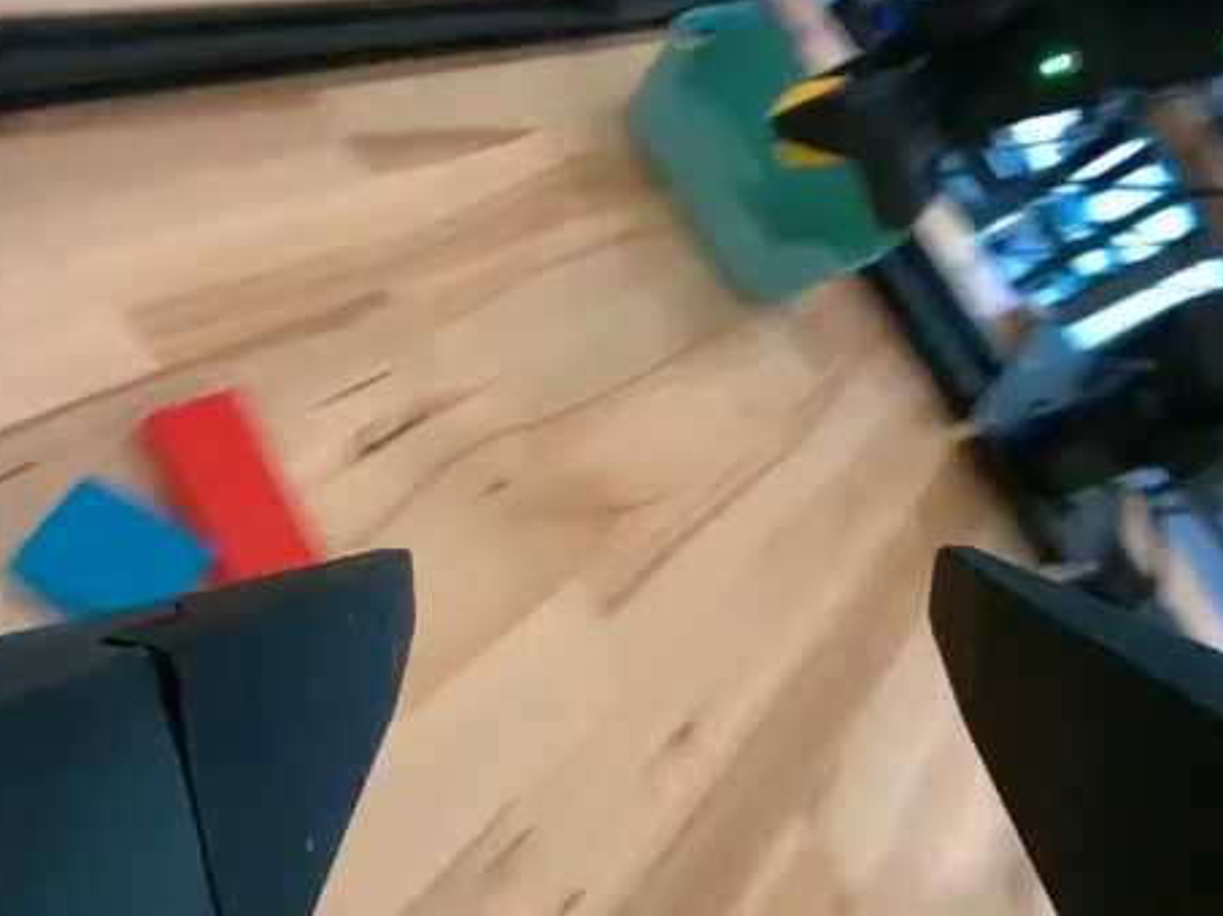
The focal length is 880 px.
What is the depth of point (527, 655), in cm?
30.9
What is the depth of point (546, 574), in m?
0.327
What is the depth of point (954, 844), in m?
0.401
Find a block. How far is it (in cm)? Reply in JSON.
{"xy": [198, 433], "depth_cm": 25.6}
